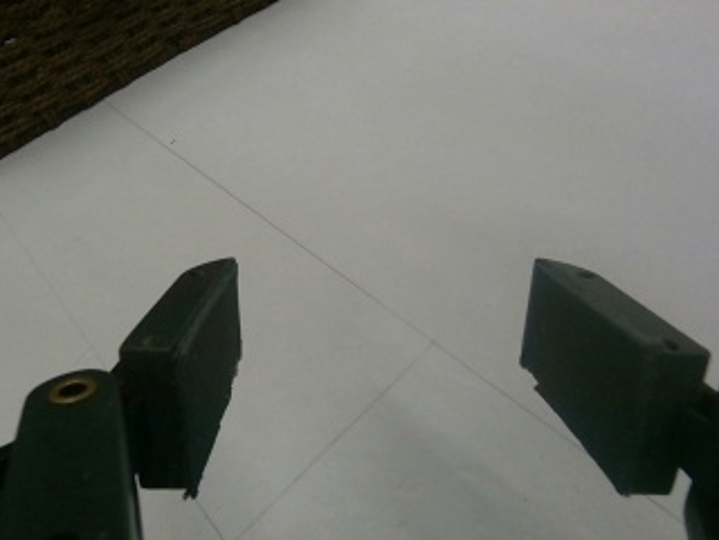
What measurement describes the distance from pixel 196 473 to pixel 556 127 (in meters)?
0.224

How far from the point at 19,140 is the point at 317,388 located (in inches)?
10.41

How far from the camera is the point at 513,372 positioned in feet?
0.535

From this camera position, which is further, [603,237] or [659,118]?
[659,118]

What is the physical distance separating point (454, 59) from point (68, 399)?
279 millimetres

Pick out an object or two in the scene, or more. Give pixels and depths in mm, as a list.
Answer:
- basket (7,68): 275 mm

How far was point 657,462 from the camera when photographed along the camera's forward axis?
2.85 inches

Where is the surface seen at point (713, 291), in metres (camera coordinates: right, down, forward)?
(0.121, 0.007, 0.171)

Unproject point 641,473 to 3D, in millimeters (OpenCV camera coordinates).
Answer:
(41, 30, 73)

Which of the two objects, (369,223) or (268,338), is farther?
(369,223)

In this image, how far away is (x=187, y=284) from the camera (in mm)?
88

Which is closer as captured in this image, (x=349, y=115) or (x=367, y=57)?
(x=349, y=115)

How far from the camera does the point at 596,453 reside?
80 mm

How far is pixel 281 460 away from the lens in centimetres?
15.5

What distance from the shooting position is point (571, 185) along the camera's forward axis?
211 millimetres

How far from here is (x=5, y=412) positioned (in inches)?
7.11

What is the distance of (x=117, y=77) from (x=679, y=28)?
0.340 meters

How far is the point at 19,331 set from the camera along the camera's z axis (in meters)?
0.205
